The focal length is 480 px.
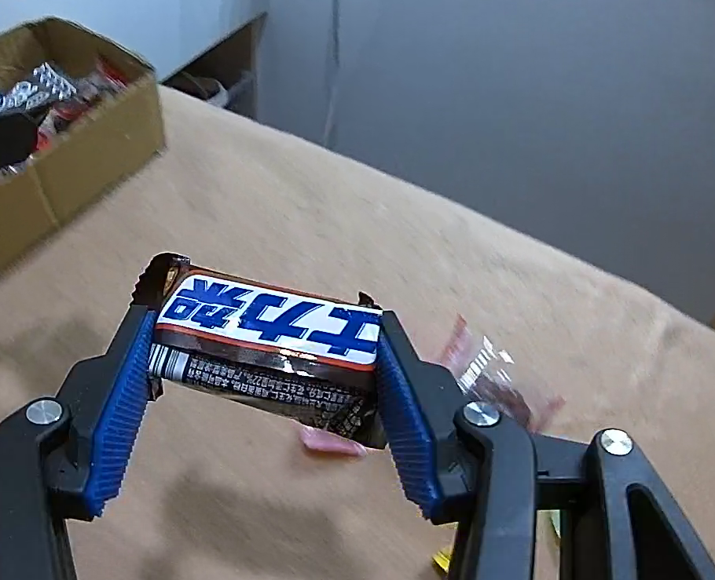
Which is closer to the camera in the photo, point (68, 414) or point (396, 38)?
point (68, 414)

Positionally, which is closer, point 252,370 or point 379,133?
point 252,370

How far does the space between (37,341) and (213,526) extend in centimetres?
13.3

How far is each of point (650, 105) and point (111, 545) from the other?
70.8 cm

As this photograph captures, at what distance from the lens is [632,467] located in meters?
0.07

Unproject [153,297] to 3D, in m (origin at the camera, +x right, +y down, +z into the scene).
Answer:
(-0.050, 0.003, 0.112)

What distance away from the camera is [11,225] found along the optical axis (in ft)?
0.70

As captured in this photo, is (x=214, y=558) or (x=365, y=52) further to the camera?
(x=365, y=52)

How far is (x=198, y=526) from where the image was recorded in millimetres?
188

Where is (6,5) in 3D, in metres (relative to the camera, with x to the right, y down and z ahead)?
(-0.303, -0.243, 0.288)

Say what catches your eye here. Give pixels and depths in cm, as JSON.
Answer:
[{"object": "red-ended wrapper", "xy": [489, 377], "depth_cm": 21.5}, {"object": "tan cloth", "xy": [254, 565], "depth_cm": 18.3}]

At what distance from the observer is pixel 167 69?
1.809 ft

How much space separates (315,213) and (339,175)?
1.45 inches

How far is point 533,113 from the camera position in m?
0.63

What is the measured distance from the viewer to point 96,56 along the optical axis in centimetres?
28.3

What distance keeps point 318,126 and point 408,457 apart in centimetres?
80.7

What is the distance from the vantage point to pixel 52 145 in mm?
209

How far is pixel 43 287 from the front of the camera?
232mm
